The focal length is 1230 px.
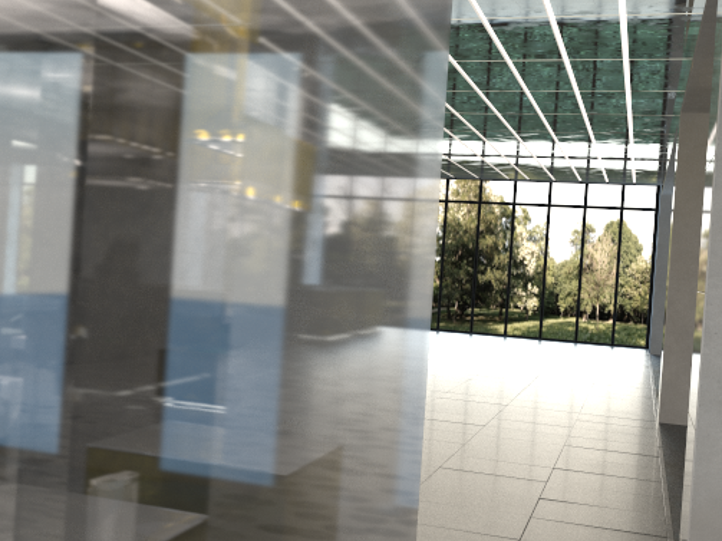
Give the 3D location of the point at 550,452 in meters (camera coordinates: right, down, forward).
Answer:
(2.43, 2.48, 18.11)

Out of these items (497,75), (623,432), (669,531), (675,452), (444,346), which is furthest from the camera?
(444,346)

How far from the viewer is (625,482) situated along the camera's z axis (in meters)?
16.1

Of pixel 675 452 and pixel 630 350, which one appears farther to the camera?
pixel 630 350

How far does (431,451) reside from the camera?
17.0 m

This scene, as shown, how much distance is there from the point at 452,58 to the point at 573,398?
27.4 feet

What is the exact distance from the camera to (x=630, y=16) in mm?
17791

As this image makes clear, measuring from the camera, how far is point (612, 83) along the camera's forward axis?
23.9 m

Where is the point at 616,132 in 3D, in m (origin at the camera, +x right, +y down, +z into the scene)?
(5.77, -3.28, 31.88)

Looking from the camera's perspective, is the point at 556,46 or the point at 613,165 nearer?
the point at 556,46

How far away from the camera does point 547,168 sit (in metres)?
43.3

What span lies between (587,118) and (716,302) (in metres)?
20.2

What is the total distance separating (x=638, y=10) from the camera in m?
17.4

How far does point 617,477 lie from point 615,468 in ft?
2.39

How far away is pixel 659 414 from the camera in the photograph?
23.5 metres

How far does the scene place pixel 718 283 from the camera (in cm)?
993

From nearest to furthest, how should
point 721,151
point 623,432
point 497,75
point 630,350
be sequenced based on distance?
point 721,151 < point 623,432 < point 497,75 < point 630,350

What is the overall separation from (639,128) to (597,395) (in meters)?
6.72

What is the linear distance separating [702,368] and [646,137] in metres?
23.4

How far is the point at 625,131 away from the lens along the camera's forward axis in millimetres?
31508

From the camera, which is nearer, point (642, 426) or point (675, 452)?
point (675, 452)

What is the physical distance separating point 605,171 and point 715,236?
3468 cm

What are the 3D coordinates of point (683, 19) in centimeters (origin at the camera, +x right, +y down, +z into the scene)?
(407, -332, 1795)
